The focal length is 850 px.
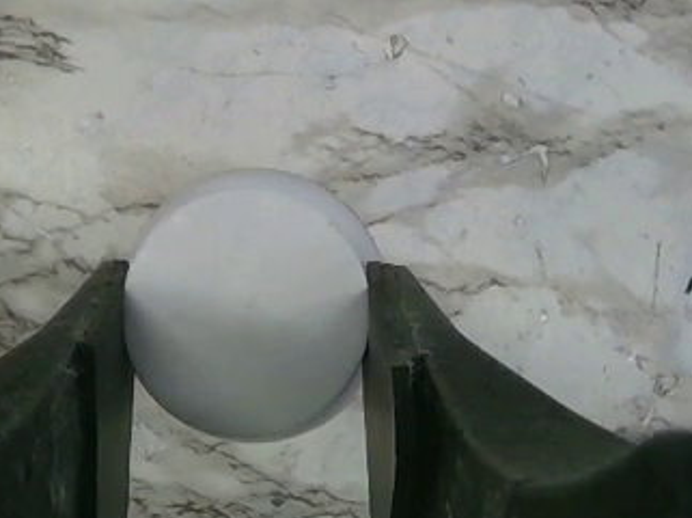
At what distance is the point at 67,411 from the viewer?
8.8 cm

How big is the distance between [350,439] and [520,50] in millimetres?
135

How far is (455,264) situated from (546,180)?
4.0 centimetres

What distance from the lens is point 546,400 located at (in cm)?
9.1

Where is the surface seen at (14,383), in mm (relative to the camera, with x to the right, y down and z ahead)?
(-36, 13, 91)

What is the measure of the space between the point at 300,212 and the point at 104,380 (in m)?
0.046

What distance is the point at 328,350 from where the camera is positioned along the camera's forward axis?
5.18 inches

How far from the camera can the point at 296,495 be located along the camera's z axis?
263 millimetres

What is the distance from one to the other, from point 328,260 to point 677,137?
191mm

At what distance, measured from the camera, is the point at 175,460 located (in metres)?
0.258

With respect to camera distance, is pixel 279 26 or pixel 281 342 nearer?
pixel 281 342

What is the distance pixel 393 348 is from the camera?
0.104 metres

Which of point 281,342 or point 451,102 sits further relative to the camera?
point 451,102

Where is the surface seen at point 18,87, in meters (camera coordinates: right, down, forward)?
(-0.102, -0.053, 0.254)

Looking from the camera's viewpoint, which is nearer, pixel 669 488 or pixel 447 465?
pixel 669 488

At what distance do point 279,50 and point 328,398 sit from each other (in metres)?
0.160

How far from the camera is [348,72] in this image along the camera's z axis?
0.268m

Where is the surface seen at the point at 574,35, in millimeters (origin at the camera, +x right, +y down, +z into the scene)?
(75, -73, 278)

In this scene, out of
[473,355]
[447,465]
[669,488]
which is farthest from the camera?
[473,355]

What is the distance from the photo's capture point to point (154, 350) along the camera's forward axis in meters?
0.130

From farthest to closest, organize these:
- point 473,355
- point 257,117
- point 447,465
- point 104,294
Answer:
point 257,117, point 104,294, point 473,355, point 447,465

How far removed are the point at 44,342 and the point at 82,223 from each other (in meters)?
0.159

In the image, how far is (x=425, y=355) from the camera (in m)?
0.101
